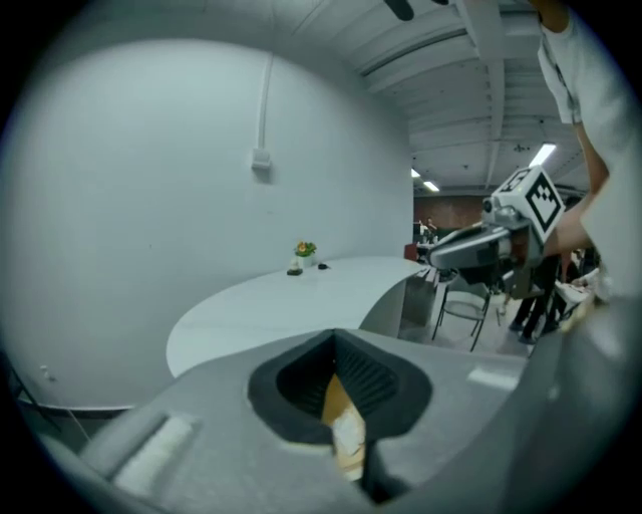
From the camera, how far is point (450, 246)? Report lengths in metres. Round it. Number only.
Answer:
0.16
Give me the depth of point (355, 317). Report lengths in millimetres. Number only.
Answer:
375
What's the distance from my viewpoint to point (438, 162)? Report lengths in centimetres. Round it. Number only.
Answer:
251
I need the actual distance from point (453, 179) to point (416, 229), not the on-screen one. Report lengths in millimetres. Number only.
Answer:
2063
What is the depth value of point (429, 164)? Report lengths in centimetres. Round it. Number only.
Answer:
271
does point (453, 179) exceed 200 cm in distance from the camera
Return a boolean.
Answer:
true
